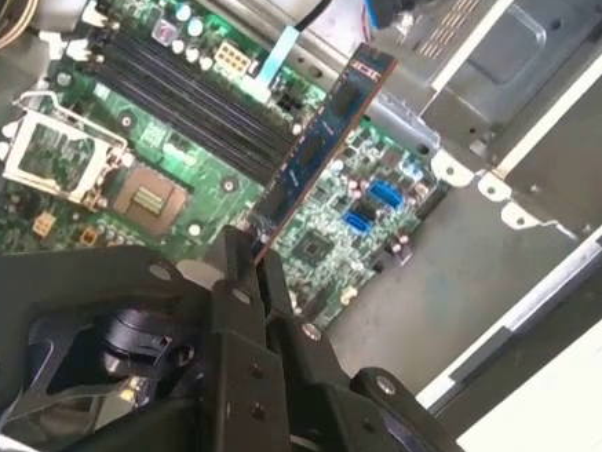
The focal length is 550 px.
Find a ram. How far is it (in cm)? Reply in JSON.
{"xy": [323, 142], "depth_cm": 14.4}
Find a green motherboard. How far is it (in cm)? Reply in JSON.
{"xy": [132, 142], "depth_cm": 34.3}
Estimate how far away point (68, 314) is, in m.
0.090
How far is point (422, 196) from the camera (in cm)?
34.9
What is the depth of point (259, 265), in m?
0.148
